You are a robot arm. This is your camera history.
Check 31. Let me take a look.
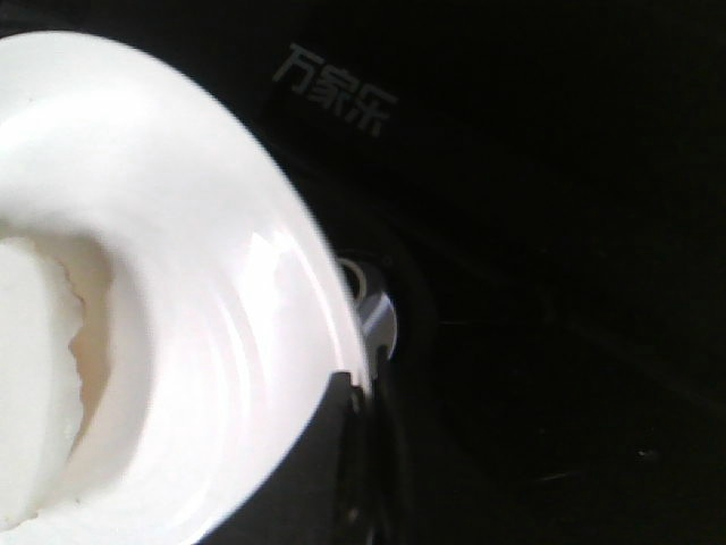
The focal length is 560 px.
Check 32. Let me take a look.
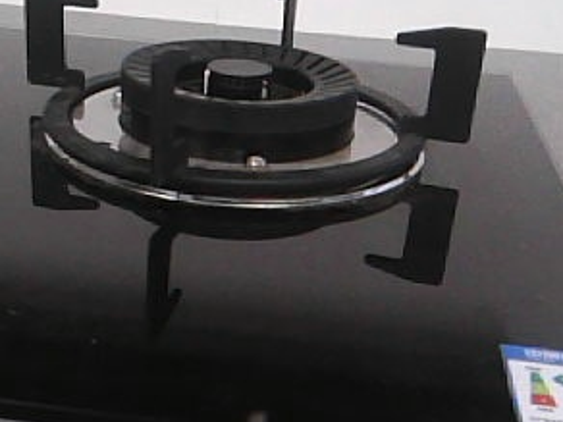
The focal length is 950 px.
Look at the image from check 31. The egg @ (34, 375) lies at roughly 157 mm from the camera.
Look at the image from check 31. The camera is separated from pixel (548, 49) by 177 mm.
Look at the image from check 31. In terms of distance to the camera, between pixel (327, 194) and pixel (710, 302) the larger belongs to pixel (327, 194).
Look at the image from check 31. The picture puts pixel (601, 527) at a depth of 163 mm.
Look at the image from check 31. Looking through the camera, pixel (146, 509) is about 151 mm away.
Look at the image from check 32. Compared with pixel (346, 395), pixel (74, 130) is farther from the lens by 156 mm.
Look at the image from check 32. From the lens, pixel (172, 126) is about 379 mm away.
